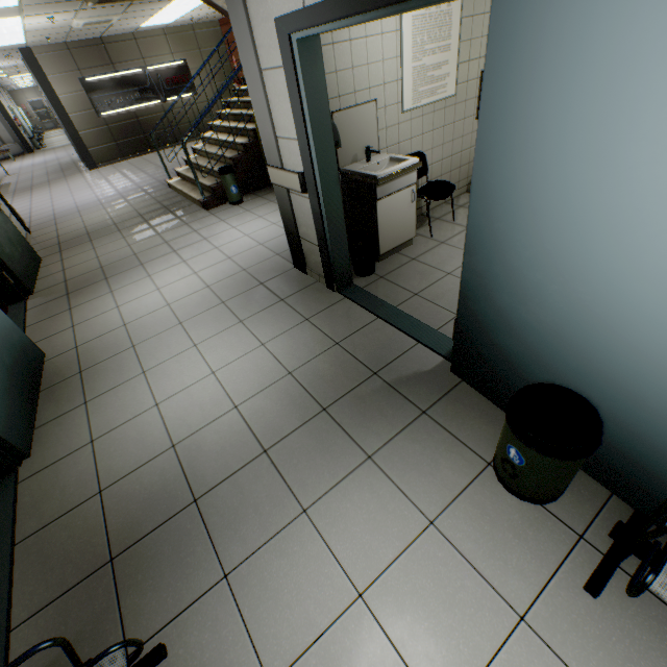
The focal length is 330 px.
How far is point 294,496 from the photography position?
2.00 m

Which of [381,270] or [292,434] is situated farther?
[381,270]

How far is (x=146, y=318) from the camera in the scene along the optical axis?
12.4ft

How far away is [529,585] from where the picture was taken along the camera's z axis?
1.53 m

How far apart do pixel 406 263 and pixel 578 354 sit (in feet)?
8.10

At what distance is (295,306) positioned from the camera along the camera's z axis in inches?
138

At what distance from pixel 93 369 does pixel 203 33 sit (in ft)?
46.4

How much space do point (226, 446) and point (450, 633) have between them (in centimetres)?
162

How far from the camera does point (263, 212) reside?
5832 millimetres

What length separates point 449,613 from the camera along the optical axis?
4.93ft

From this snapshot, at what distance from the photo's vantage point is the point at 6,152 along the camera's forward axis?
16859mm

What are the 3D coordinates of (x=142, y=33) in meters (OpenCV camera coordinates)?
(-6.26, -9.81, 10.91)

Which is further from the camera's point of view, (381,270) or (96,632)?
(381,270)

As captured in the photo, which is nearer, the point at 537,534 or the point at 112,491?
the point at 537,534

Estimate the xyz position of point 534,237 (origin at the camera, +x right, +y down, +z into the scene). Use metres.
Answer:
(0.89, -0.43, 1.48)

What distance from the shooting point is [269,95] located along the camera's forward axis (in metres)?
2.83

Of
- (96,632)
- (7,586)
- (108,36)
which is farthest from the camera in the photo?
(108,36)

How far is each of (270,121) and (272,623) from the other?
11.6 ft

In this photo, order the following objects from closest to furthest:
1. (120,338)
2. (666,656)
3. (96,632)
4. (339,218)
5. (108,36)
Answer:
1. (666,656)
2. (96,632)
3. (339,218)
4. (120,338)
5. (108,36)

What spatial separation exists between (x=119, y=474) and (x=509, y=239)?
2808 mm

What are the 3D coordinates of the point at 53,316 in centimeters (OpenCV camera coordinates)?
(-347, -21, 414)

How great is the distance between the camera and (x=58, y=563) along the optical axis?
192cm

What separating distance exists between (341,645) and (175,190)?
28.4ft
